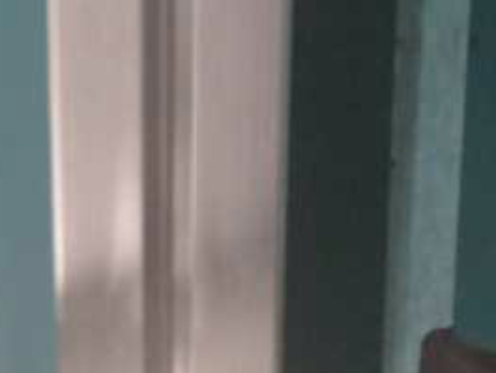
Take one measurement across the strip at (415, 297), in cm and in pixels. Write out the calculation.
True size ~ 1.1 cm
Edge pixels: (385, 296), (453, 299)
Apparent size = sqrt((453 - 385)**2 + (299 - 296)**2) = 68 px
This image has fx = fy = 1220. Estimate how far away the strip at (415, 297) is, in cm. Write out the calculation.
Distance from the camera = focal length * true size / apparent size = 1220 * 1.1 / 68 = 19.7 cm
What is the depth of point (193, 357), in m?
0.151
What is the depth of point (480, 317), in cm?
20.0
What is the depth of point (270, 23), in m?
0.138
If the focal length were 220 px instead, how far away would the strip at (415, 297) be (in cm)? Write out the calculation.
Distance from the camera = focal length * true size / apparent size = 220 * 1.1 / 68 = 3.6 cm
